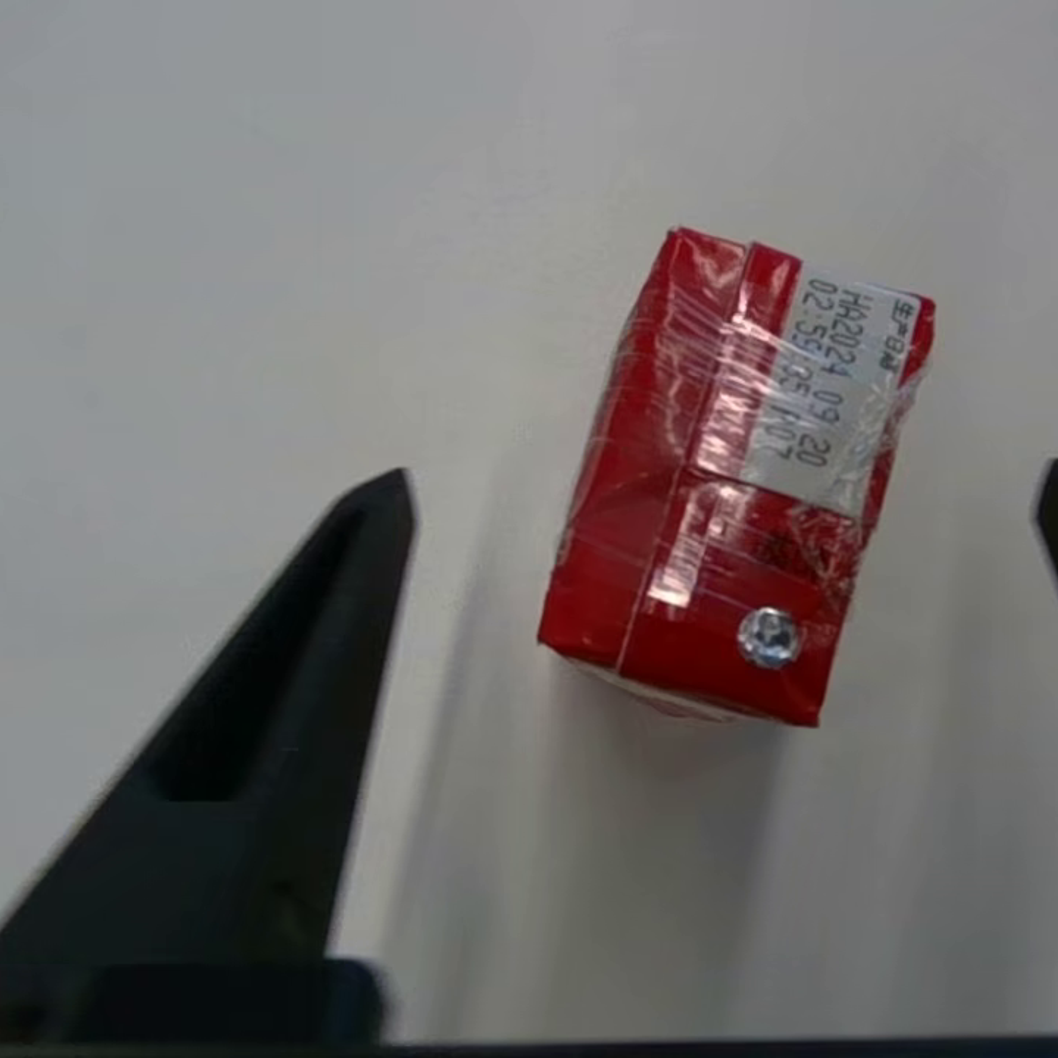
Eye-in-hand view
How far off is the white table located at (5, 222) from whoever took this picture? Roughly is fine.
About 18 centimeters
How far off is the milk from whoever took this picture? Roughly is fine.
About 10 centimeters
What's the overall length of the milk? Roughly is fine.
About 5 centimeters
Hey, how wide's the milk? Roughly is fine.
About 3 centimeters
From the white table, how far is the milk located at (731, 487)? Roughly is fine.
About 17 centimeters
